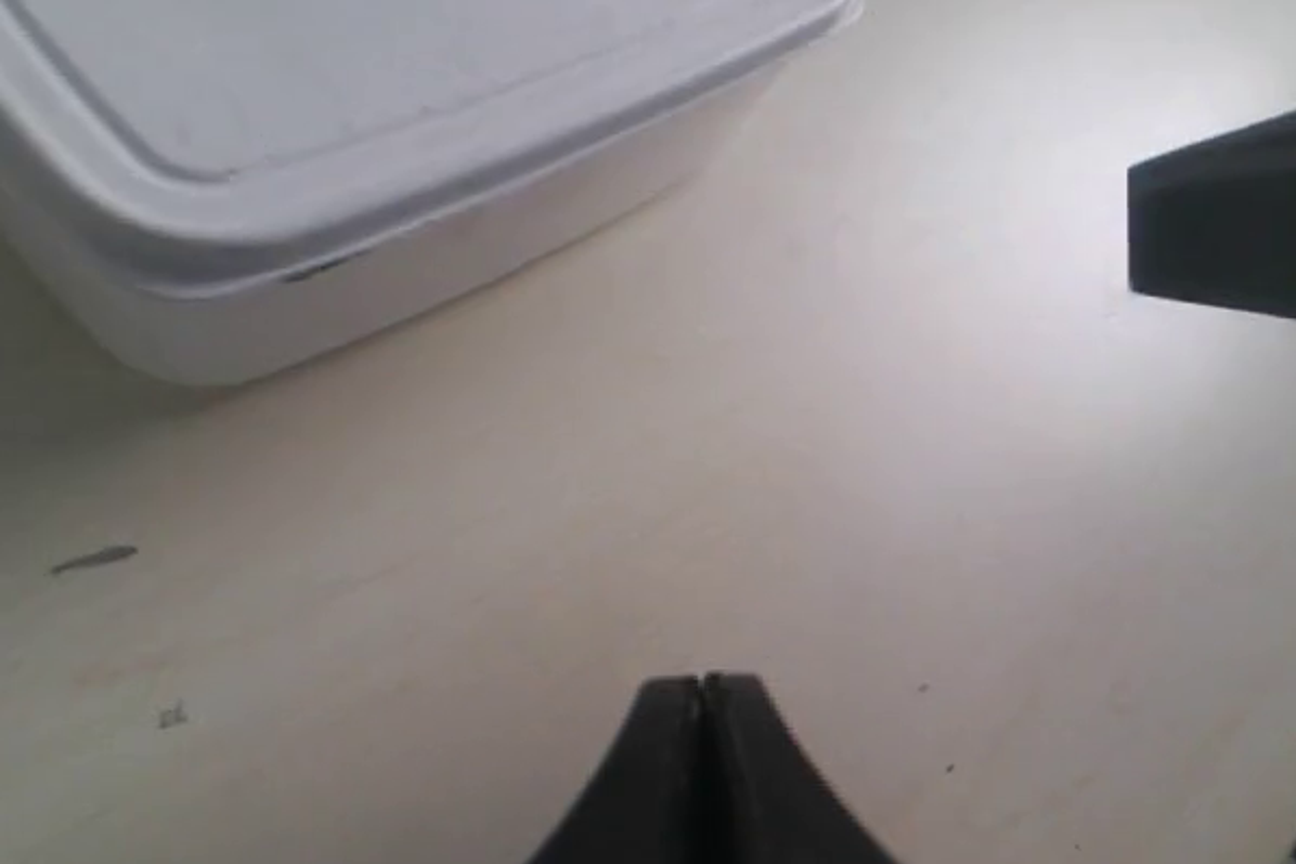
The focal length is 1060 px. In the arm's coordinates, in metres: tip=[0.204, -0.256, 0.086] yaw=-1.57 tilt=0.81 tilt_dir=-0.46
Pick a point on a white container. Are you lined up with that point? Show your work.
White container: at (350, 206)
Spot straight below the gripper: (480, 796)
Error right in the picture ≈ -0.041 m
Error up in the picture ≈ 0.081 m
Picture right, in the arm's axes = (cos(yaw), sin(yaw)) = (cos(-1.57), sin(-1.57)) = (0.001, -1.000)
Picture up, in the arm's axes = (-sin(yaw), cos(yaw)) = (1.000, 0.001)
Move = error right × picture right + error up × picture up = -0.041 × (0.001, -1.000) + 0.081 × (1.000, 0.001) = (0.081, 0.041) m
Target = tip + move = (0.204, -0.256) + (0.081, 0.041) = (0.285, -0.215) m
Length of the move = √(0.081² + 0.041²) = 0.091 m
Lined up (within 0.02 m)? 0.091 ≥ 0.02, so no
